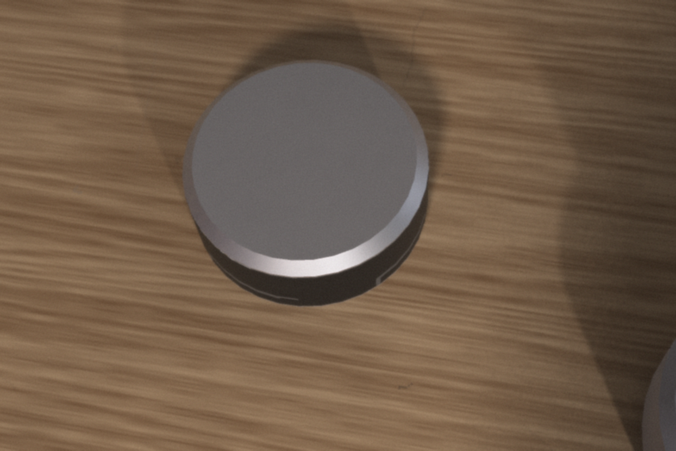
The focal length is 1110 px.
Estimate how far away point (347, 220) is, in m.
0.37
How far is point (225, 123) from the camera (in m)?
0.39
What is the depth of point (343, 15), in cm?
44.5
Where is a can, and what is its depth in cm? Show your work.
Pixel: (308, 182)
Opposite edges: (305, 60), (305, 306)
Span in pixels = 306 - 60 = 246 px
Actual span ≈ 8.7 cm
Depth = focal length × actual span / span in pixels = 1110 × 8.7 / 246 = 39.3 cm
